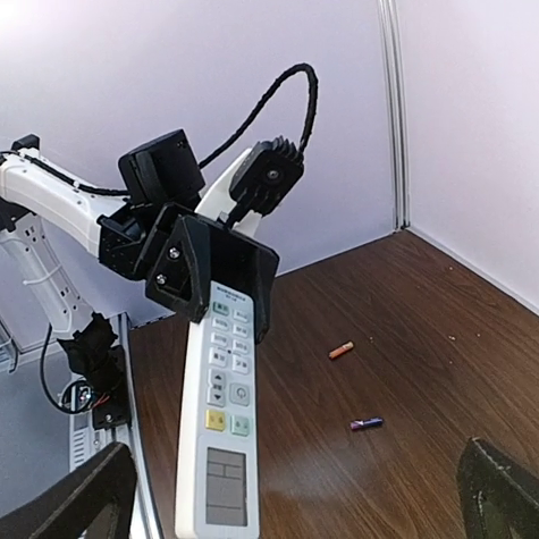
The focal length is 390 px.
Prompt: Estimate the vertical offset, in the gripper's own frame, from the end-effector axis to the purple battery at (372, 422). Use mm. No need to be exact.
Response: down 312

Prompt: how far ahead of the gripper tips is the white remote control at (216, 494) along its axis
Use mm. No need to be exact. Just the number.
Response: 33

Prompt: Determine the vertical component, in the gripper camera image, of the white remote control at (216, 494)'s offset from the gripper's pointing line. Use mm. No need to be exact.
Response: down 67

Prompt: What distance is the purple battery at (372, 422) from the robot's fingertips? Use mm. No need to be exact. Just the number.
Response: 449

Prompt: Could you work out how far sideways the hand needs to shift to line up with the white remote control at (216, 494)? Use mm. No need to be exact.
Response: left 35

